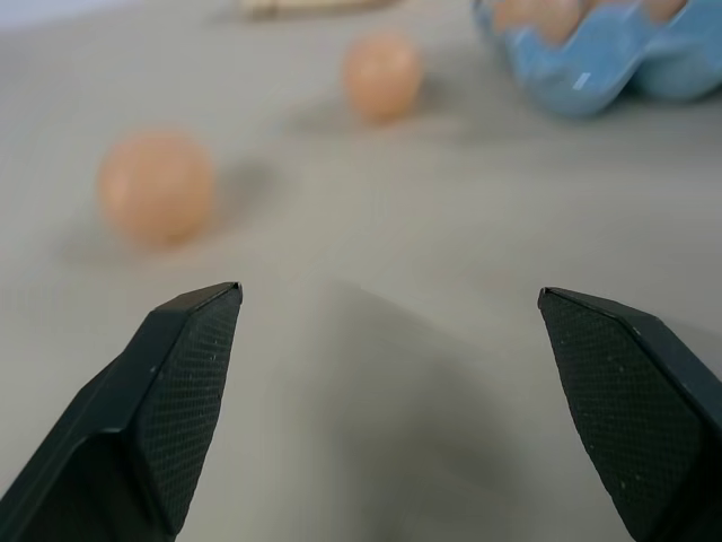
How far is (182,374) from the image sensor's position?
0.069 m

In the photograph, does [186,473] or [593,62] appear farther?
[593,62]

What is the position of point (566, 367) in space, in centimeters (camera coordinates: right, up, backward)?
(4.1, -1.9, -8.8)

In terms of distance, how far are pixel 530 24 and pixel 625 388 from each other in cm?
19.7

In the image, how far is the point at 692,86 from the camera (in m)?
0.187

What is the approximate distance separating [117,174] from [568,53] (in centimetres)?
19.9

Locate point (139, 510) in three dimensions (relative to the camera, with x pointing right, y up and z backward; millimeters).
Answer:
(-30, -33, -60)

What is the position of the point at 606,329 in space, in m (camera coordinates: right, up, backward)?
(0.042, -0.010, -0.076)

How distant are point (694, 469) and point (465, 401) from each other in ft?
0.123

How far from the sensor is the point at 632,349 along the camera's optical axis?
7.0cm

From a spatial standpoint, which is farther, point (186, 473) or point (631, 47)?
point (631, 47)

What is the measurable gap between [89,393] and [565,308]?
85mm

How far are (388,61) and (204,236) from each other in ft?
0.392

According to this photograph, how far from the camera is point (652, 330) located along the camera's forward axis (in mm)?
71

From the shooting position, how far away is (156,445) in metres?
0.061

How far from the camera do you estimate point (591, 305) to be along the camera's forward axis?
8.2cm

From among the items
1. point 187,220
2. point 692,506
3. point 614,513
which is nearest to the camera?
point 692,506

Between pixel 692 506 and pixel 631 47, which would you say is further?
pixel 631 47

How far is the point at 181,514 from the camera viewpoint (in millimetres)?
67

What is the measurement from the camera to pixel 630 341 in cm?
7.0

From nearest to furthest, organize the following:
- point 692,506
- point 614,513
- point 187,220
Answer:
point 692,506, point 614,513, point 187,220

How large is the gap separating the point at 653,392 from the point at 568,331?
25 mm

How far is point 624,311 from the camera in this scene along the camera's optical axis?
7.8 cm
